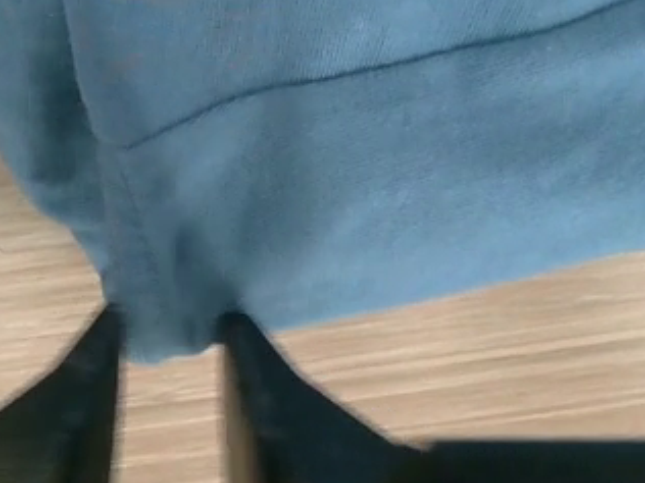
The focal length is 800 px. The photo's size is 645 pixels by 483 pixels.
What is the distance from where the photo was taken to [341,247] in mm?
150

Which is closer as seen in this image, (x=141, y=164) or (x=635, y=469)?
(x=635, y=469)

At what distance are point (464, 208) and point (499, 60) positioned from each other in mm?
27

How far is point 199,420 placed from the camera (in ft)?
0.71

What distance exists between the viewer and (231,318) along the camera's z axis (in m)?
0.13

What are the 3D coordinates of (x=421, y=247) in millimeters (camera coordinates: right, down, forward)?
(18, 1, 155)

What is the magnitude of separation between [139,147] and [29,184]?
2.3 centimetres

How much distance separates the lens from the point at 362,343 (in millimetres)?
209

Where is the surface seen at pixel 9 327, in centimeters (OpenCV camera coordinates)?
(-7.2, 2.0, 17.7)

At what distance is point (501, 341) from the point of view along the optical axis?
220mm

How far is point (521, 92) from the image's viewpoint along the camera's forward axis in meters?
0.14

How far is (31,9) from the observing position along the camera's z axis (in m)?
0.12

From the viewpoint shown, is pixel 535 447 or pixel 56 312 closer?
pixel 535 447

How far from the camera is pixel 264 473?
7.2cm

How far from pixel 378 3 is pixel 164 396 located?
4.78 inches

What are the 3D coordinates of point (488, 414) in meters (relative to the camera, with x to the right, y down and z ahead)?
(0.047, 0.050, 0.245)

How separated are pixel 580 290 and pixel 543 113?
0.08 metres

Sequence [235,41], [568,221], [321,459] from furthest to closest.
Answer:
1. [568,221]
2. [235,41]
3. [321,459]

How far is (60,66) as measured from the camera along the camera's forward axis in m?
0.12

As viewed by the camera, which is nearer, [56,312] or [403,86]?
[403,86]

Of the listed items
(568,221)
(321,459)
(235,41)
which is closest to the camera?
(321,459)

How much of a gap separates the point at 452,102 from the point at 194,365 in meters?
0.10
